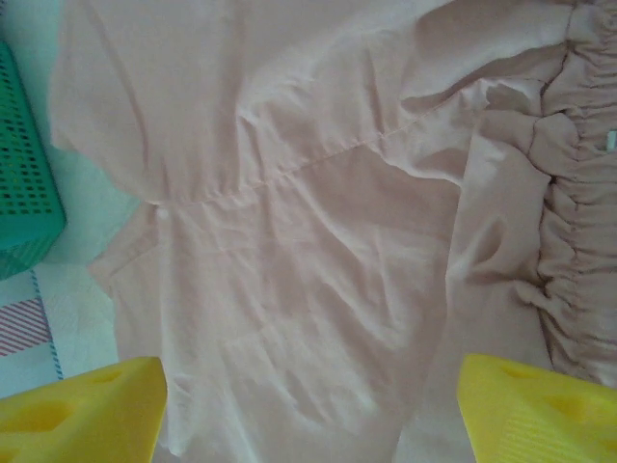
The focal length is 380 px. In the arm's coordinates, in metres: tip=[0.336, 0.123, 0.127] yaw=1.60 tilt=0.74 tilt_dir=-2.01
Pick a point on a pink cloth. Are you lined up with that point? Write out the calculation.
Pink cloth: at (308, 290)
Going straight down, the gripper lands at: (459, 278)
Error right in the image ≈ -0.093 m
Error up in the image ≈ -0.023 m
Image right, in the arm's axes = (cos(yaw), sin(yaw)) = (cos(1.60), sin(1.60)) = (-0.029, 1.000)
Image up, in the arm's axes = (-sin(yaw), cos(yaw)) = (-1.000, -0.029)
Move = error right · image right + error up · image up = -0.093 · (-0.029, 1.000) + (-0.023) · (-1.000, -0.029) = (0.026, -0.092) m
New position = tip + move = (0.336, 0.123) + (0.026, -0.092) = (0.362, 0.031) m
Length of the move = √(0.026² + (-0.092)²) = 0.096 m
Lined up (within 0.02 m)? 0.096 ≥ 0.02, so no
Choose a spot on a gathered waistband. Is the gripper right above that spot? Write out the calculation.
Gathered waistband: at (578, 193)
Going straight down, the gripper lands at: (459, 278)
Error right in the image ≈ 0.045 m
Error up in the image ≈ 0.042 m
Image right, in the arm's axes = (cos(yaw), sin(yaw)) = (cos(1.60), sin(1.60)) = (-0.029, 1.000)
Image up, in the arm's axes = (-sin(yaw), cos(yaw)) = (-1.000, -0.029)
Move = error right · image right + error up · image up = 0.045 · (-0.029, 1.000) + 0.042 · (-1.000, -0.029) = (-0.043, 0.044) m
New position = tip + move = (0.336, 0.123) + (-0.043, 0.044) = (0.293, 0.167) m
Length of the move = √((-0.043)² + 0.044²) = 0.062 m
Lined up (within 0.02 m)? 0.062 ≥ 0.02, so no
